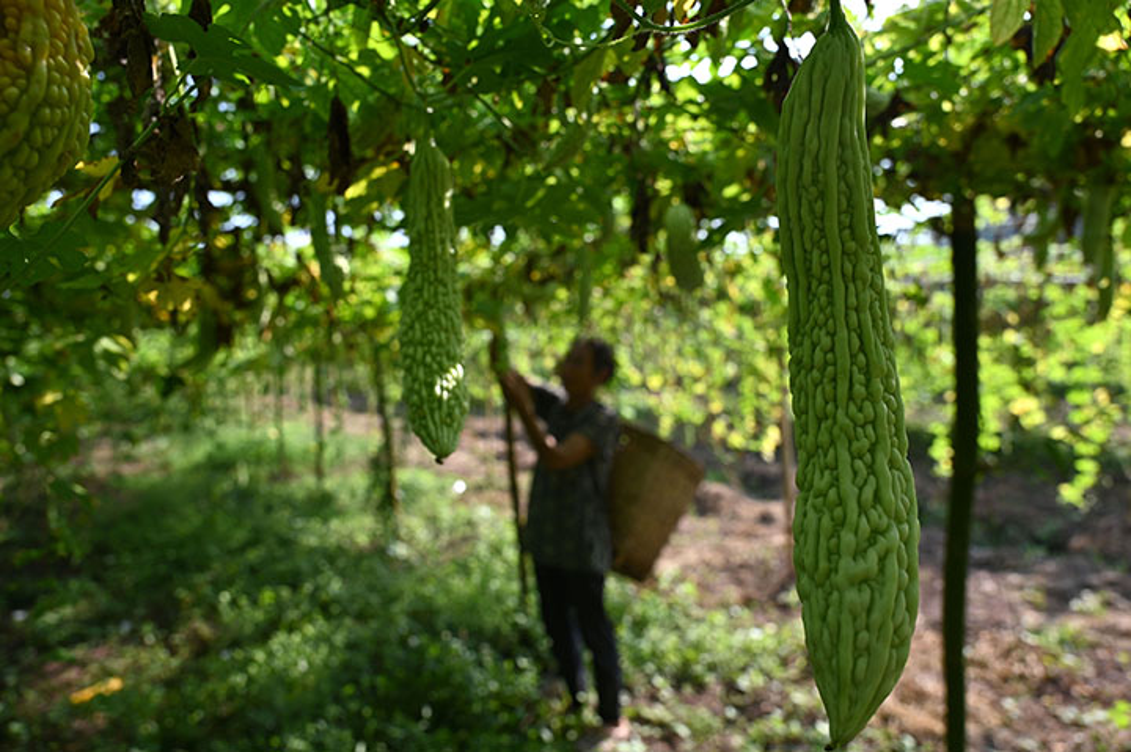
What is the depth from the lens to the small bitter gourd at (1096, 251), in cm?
195.9
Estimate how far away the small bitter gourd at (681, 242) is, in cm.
178.0
